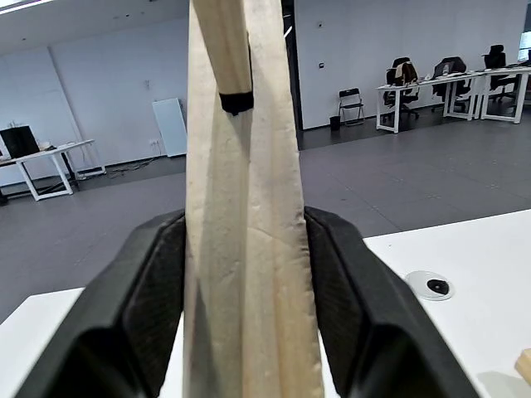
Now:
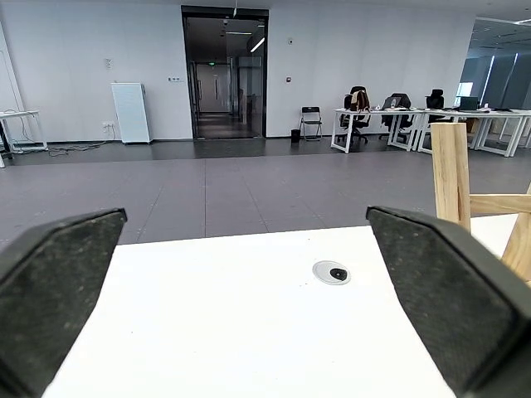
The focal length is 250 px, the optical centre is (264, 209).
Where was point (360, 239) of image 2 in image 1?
[451, 240]
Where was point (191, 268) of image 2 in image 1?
hidden
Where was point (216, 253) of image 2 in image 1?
hidden
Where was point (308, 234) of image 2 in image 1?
[386, 239]
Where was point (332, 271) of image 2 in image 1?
[429, 283]
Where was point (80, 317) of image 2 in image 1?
on the gripper
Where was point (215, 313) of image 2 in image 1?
hidden
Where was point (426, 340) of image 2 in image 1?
on the gripper
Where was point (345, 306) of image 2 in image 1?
[459, 329]
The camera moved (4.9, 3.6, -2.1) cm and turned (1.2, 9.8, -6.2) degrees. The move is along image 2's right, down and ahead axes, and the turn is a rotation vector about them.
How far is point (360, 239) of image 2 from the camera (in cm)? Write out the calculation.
In image 1: (451, 240)
Lens distortion: small
Corrected for the turn = (451, 240) rotated by (-1.2, -9.8, 6.2) degrees = (388, 258)
Parallax in x = 388 - 360 = 28 px
Pixels from centre = 388 - 264 = 124 px
Depth = (focal length * move right - pixels from centre * move ahead) / parallax = (250 * 4.9 - 124 * (-2.1)) / 28 = (1225 - (-260.4)) / 28 = 1485.4 / 28 = 53.1 cm
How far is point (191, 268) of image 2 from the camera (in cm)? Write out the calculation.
In image 1: hidden, so can't triangulate
Depth ≈ 42.9 cm
